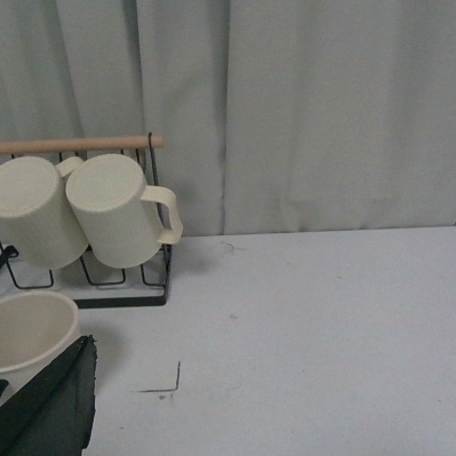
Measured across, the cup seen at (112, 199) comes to 0.082 m.
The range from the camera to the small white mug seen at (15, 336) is 0.407 m.
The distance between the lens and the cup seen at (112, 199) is 0.417 m.
